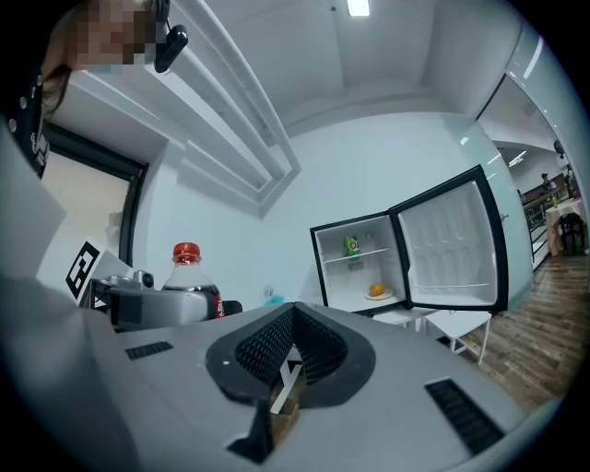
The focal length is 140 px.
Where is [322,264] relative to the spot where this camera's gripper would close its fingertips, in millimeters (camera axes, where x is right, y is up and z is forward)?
(136, -79, 545)

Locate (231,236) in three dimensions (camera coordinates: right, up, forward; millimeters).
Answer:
(-457, 1, 949)

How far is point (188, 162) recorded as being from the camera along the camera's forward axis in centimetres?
65.1

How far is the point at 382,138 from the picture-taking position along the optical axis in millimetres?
1076

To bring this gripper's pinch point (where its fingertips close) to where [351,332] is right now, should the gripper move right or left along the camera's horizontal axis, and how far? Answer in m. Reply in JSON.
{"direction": "right", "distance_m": 0.037}

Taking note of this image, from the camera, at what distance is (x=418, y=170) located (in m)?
0.93

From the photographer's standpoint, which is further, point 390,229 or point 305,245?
point 305,245

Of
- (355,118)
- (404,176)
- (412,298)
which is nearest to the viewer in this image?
(412,298)

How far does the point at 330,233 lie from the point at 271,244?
659 mm

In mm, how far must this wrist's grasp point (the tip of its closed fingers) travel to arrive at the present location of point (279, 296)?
1124

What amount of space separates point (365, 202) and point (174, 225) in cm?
128.1

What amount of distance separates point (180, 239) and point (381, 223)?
1.04 m

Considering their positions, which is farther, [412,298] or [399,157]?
[399,157]

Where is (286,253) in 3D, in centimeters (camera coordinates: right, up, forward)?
(-7.9, -14.4, 119.8)

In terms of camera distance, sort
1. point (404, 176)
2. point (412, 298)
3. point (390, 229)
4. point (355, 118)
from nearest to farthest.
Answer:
point (412, 298) < point (390, 229) < point (404, 176) < point (355, 118)

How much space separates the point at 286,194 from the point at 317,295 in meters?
0.95

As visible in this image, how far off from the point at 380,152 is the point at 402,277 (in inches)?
45.09

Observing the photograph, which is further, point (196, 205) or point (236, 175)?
point (236, 175)

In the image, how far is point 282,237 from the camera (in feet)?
4.04

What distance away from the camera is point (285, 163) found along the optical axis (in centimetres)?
131.8

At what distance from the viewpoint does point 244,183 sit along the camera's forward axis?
1203 millimetres

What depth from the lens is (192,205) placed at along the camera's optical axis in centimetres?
67.1

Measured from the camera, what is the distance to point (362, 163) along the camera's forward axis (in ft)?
3.60

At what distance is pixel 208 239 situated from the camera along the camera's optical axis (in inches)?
29.70

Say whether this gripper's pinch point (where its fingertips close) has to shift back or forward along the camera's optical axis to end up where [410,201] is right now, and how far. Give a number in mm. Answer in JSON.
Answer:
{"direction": "forward", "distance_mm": 351}

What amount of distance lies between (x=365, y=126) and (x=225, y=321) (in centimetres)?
181.0

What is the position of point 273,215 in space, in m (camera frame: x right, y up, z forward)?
(-0.209, 0.203, 1.300)
